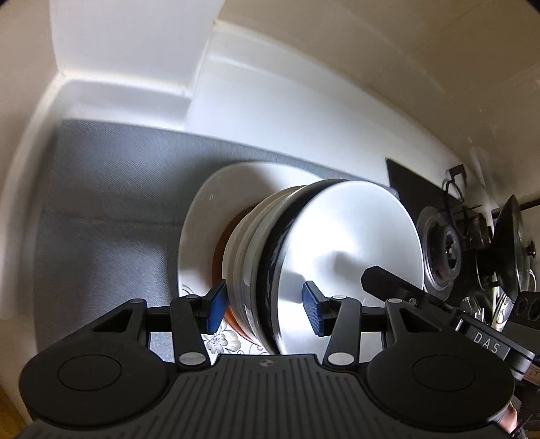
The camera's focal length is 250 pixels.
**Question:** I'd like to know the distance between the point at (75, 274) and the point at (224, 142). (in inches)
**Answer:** 8.0 inches

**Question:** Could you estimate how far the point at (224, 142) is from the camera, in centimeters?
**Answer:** 26.5 centimeters

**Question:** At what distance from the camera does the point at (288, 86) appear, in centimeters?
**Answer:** 34.9 centimeters

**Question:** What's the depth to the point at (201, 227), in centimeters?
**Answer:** 20.9 centimeters

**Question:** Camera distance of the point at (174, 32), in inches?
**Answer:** 5.8 inches

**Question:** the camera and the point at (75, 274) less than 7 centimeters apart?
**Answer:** No

